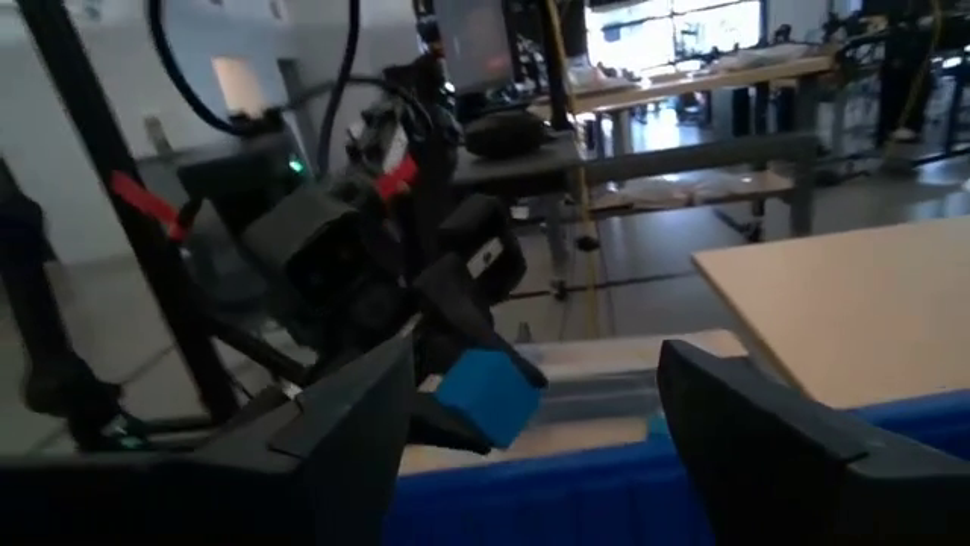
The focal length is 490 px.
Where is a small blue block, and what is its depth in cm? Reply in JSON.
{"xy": [487, 392], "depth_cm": 20.6}
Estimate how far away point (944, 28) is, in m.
3.097
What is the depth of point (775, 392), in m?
0.078
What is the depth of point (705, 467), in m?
0.087
